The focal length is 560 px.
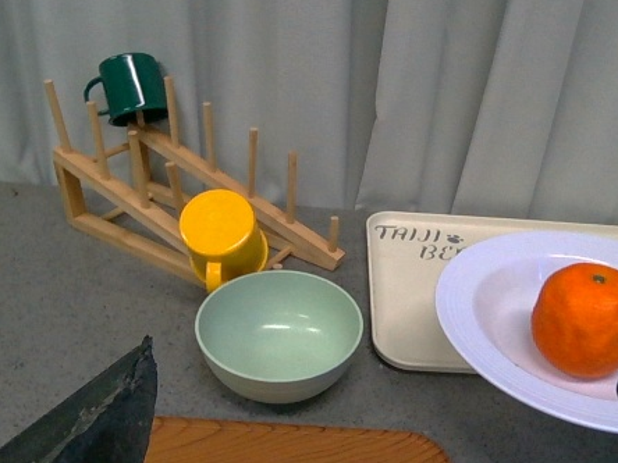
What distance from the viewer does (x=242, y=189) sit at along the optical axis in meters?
0.656

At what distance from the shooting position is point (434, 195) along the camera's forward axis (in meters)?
0.728

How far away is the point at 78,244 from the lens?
646 mm

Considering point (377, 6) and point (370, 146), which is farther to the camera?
point (370, 146)

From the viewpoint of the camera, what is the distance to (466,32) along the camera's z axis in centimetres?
62.7

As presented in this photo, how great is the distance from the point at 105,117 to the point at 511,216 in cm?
52.8

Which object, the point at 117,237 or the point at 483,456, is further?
the point at 117,237

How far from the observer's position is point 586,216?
2.356ft

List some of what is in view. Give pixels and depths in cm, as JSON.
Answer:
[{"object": "orange", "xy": [590, 320], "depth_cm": 38.2}, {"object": "plate", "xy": [486, 327], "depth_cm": 41.7}]

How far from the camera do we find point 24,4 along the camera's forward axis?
25.86 inches

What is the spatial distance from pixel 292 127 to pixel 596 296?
412mm

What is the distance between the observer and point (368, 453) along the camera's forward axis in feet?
1.294

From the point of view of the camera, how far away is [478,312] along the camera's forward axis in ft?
1.393

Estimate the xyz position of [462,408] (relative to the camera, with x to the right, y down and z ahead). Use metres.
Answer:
(0.128, 0.147, 0.448)

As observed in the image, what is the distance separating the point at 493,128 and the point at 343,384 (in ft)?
1.211

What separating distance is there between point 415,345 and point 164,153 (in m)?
0.373

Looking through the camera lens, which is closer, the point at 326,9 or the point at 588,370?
the point at 588,370

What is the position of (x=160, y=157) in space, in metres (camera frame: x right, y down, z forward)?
(-0.188, -0.093, 0.721)
